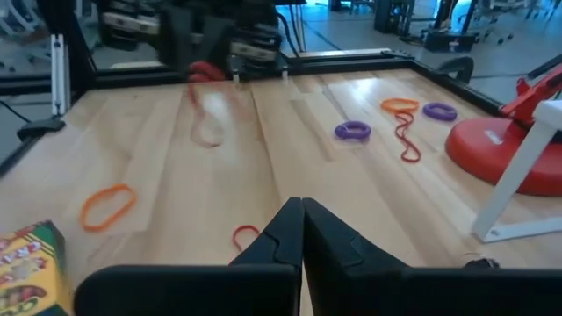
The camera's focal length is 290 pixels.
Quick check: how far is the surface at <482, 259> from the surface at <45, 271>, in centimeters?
Roughly 35.1 centimeters

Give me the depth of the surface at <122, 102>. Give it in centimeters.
Roughly 53.1 centimeters

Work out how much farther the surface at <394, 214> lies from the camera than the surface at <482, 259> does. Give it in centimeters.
Roughly 5.9 centimeters

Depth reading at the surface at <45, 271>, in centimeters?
Roughly 21.5 centimeters

